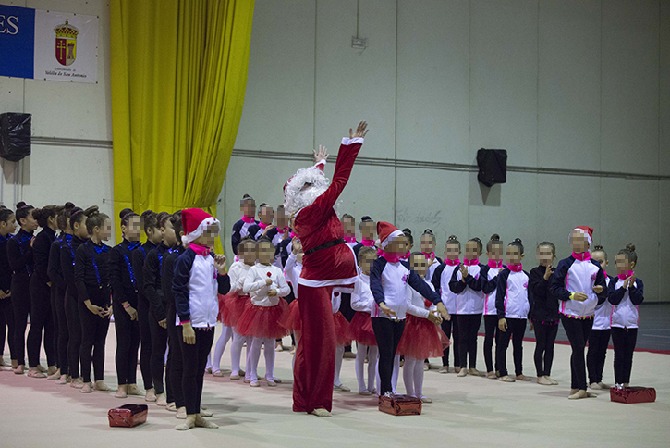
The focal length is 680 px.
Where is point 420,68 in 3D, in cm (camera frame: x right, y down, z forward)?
(174, -316, 1393)

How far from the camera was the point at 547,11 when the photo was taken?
1512 cm

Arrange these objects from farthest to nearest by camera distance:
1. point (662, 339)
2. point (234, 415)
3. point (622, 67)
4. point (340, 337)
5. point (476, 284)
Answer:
point (622, 67) > point (662, 339) > point (476, 284) > point (340, 337) > point (234, 415)

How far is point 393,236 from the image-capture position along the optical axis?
539 cm

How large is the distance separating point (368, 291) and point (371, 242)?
170 centimetres

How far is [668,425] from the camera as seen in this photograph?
15.6 feet

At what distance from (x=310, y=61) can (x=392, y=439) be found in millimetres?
9758

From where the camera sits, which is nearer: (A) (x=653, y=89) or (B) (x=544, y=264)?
(B) (x=544, y=264)

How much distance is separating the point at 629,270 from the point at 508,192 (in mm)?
8638

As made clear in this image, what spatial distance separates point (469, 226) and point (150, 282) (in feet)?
33.3

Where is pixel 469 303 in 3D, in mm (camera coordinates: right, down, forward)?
(1422, 839, 7238)

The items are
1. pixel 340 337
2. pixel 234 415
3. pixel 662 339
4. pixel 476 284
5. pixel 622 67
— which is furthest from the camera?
pixel 622 67

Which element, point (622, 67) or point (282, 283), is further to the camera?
point (622, 67)

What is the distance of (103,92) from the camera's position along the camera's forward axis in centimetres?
1128

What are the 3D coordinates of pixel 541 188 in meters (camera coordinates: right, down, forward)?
(4.55, -0.79, 15.05)

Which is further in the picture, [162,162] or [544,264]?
[162,162]

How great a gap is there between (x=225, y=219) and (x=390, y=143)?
3770mm

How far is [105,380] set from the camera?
632 cm

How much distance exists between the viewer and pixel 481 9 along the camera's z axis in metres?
14.5

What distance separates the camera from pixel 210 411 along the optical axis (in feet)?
16.2

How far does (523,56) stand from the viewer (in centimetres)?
1489

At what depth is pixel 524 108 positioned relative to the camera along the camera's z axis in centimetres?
1491

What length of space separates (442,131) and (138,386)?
31.4ft
